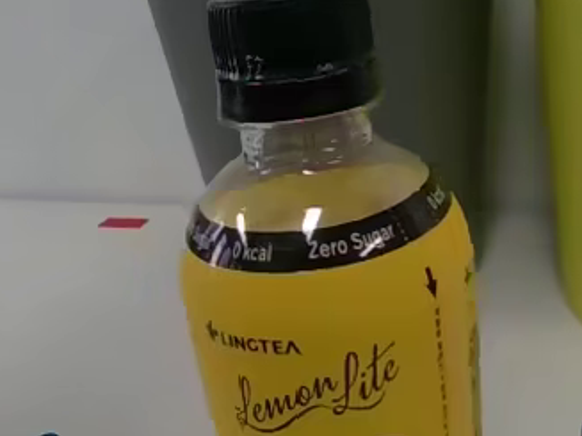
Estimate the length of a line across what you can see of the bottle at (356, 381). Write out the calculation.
Actual size ~ 5.5 cm
Edge pixels: (206, 388), (474, 377)
Size in the image = sqrt((474 - 206)**2 + (388 - 377)**2) = 268 px
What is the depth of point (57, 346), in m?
0.436
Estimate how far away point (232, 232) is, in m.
0.128
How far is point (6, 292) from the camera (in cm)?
51.4
